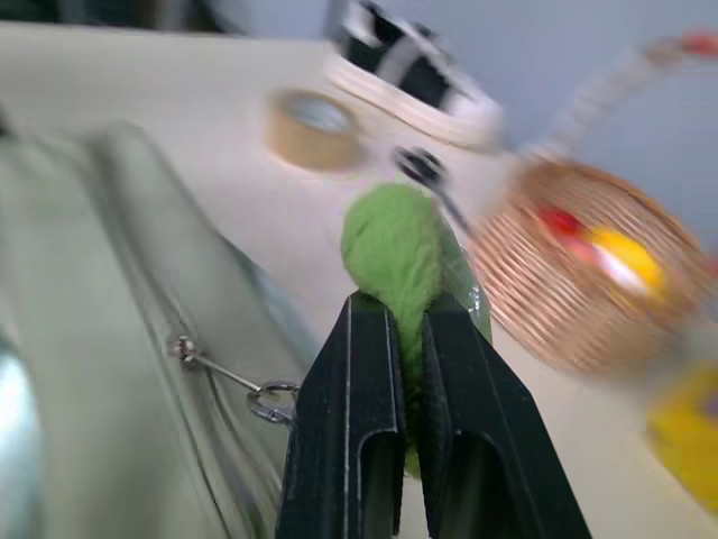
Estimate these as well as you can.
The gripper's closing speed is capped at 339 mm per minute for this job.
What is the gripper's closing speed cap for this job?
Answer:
The closing speed is capped at 339 mm per minute.
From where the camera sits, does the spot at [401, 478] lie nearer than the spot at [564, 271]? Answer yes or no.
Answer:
yes
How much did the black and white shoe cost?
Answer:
The photo doesn't show a price, so I can't tell how much the shoe cost.
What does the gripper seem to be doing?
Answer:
It seems to be picking up or moving a fuzzy green item near an open-topped or zippered bag.
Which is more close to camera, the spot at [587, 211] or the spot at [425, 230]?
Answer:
The spot at [425, 230] is in front.
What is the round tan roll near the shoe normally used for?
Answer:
It looks like a roll of tape, which is normally used for sticking or sealing things such as boxes.
